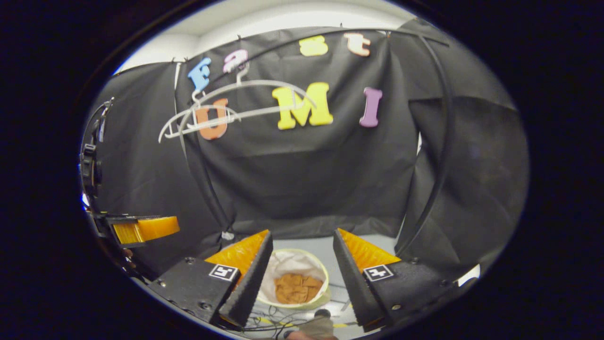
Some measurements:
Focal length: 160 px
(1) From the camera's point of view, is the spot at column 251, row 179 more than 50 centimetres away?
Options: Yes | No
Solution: Yes
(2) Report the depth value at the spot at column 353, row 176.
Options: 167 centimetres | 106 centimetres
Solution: 106 centimetres
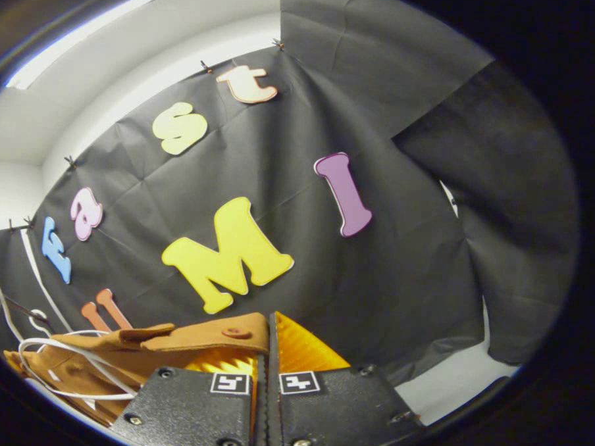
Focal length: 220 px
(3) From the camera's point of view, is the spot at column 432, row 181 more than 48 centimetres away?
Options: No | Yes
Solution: Yes
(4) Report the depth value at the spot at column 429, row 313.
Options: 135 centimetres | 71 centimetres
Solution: 71 centimetres
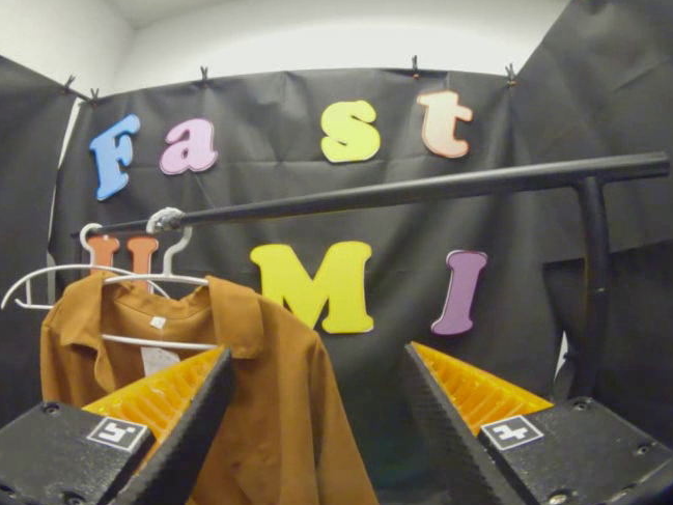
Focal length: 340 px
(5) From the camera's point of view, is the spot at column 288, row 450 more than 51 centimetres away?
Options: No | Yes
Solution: No
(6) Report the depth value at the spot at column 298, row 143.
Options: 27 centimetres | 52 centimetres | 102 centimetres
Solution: 102 centimetres
